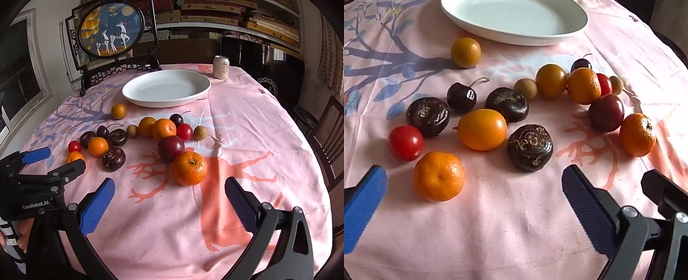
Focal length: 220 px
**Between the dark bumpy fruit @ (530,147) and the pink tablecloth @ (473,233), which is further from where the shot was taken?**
The dark bumpy fruit

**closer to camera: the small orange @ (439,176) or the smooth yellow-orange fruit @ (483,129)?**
The small orange

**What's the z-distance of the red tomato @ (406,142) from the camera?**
About 15.4 cm

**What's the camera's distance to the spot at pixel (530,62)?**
About 26.7 cm

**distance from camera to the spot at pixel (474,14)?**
About 31.3 cm

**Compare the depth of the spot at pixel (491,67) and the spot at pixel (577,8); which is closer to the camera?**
The spot at pixel (491,67)

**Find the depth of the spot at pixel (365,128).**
About 17.3 cm

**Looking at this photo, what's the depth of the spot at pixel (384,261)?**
About 12.0 cm

